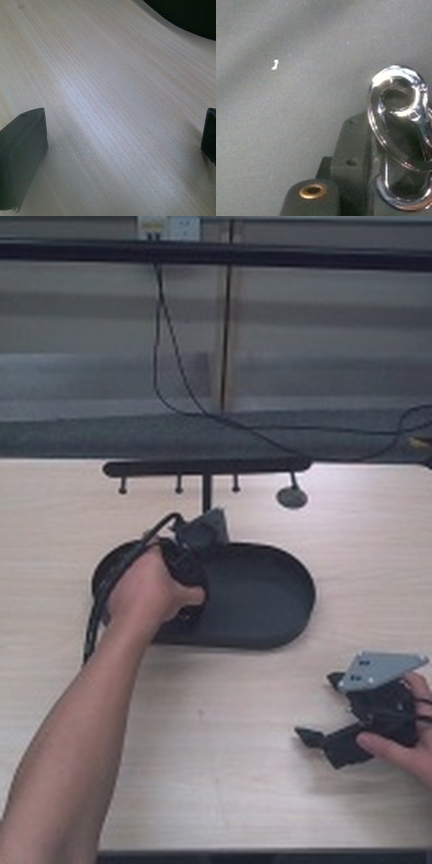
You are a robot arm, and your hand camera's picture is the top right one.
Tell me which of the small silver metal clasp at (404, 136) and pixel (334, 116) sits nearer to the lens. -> The small silver metal clasp at (404, 136)
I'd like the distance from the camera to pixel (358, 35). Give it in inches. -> 4.3 inches
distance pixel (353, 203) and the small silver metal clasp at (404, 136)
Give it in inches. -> 1.0 inches
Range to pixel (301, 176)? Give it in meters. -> 0.116 meters
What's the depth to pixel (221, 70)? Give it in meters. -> 0.115 meters
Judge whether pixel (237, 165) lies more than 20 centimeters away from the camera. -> No
